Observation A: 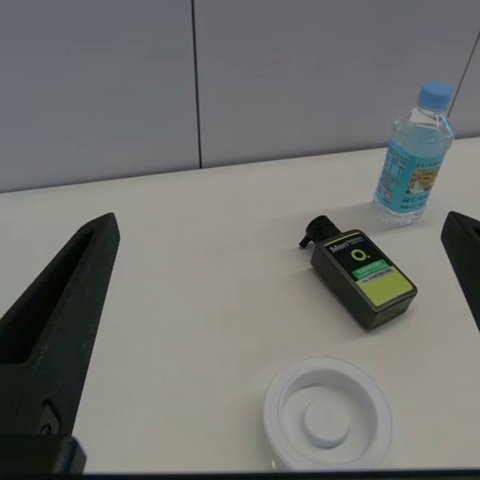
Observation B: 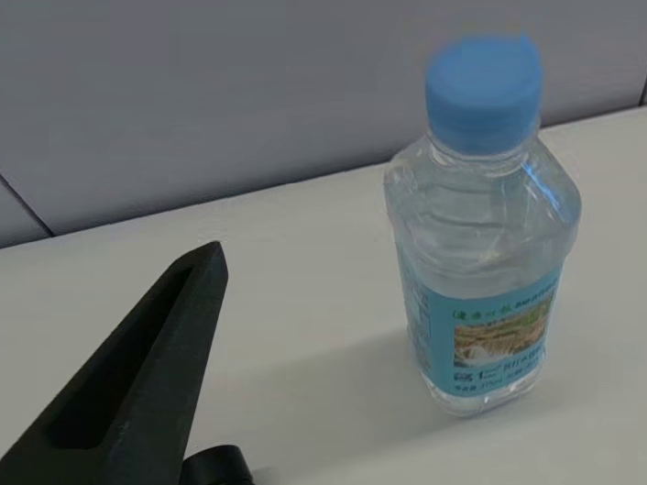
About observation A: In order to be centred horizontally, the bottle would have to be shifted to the left.
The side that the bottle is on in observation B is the right.
